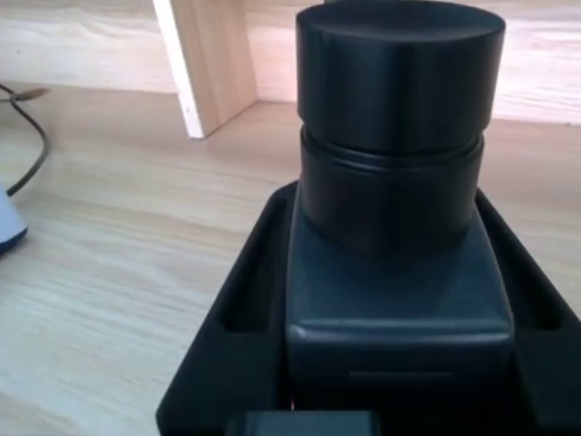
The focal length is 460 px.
The spot at x=556, y=268 sits 23.6 centimetres from the camera.
The distance of the spot at x=191, y=394 from the spot at x=211, y=81 is about 40.7 centimetres.
Between the spot at x=103, y=156 and the spot at x=332, y=362, the more distant from the lens is the spot at x=103, y=156.
The image puts the spot at x=211, y=81 at a depth of 44.2 centimetres.
